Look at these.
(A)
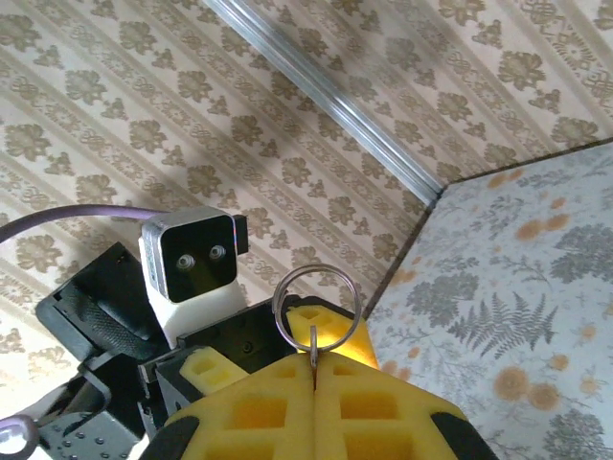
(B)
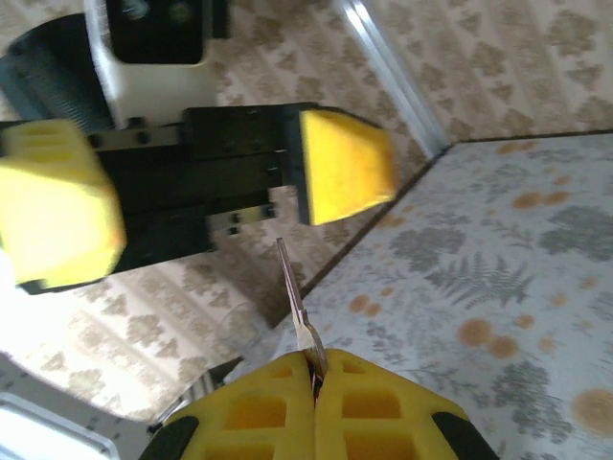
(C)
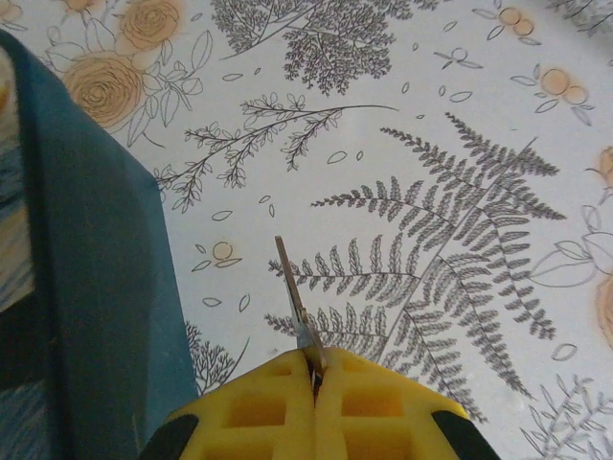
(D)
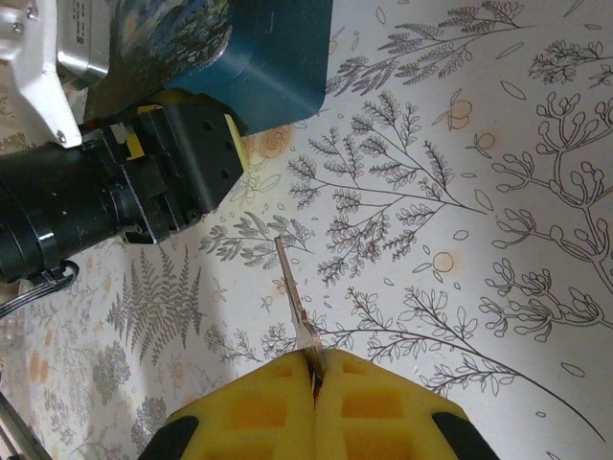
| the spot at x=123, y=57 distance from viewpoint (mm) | 227 |
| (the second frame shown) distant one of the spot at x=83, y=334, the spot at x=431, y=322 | spot at x=83, y=334 |
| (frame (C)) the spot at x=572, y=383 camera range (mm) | 129 |
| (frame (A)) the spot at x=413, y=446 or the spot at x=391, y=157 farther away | spot at x=391, y=157 |
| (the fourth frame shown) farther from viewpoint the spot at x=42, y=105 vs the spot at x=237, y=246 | spot at x=237, y=246 |
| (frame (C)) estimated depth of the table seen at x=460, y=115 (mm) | 156 |
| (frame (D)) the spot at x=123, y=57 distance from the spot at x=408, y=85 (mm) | 172 |
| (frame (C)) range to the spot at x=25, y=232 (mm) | 70 |
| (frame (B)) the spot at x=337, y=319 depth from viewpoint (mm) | 636 |
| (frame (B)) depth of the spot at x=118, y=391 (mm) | 719 |
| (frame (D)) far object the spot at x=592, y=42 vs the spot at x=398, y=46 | spot at x=398, y=46 |
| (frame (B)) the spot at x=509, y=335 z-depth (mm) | 417 |
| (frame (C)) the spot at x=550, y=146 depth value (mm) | 151 |
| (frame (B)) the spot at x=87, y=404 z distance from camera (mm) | 413 |
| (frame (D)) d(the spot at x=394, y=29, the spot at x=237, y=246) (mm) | 161 |
